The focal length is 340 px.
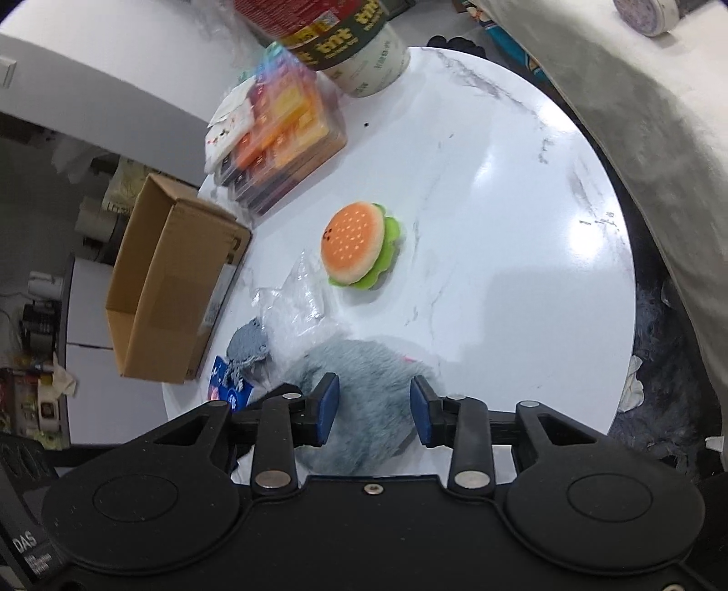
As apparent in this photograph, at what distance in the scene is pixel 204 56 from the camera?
0.895m

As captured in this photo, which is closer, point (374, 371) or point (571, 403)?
point (374, 371)

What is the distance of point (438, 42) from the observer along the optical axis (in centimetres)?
106.6

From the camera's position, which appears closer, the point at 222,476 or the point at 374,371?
the point at 222,476

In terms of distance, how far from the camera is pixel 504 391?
0.607 ft

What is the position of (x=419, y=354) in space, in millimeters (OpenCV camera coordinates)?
(30, 35, 220)

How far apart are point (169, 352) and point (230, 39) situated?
1.521 meters

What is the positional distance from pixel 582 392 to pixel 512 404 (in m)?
0.043

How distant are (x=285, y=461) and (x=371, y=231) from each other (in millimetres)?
177

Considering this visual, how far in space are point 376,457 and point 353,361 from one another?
4.4 cm

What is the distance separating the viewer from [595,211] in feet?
0.555

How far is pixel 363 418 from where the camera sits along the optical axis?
0.133 meters

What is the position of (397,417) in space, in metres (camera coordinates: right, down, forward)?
(0.010, 0.048, 0.135)

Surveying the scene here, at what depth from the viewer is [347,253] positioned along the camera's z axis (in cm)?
22.5

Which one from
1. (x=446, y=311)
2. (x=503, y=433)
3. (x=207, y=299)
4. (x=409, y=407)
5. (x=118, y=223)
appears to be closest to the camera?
(x=503, y=433)

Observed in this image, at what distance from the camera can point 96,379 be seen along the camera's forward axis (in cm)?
121.5

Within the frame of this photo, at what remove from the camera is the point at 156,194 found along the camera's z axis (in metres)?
0.361

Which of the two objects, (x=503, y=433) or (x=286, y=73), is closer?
(x=503, y=433)

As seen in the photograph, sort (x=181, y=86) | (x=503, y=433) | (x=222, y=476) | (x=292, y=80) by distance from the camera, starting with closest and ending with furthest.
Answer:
(x=222, y=476) < (x=503, y=433) < (x=292, y=80) < (x=181, y=86)

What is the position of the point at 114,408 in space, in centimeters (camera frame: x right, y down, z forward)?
(-127.6, 53.5, 125.0)

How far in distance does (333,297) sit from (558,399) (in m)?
0.179

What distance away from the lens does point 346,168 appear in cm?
28.8
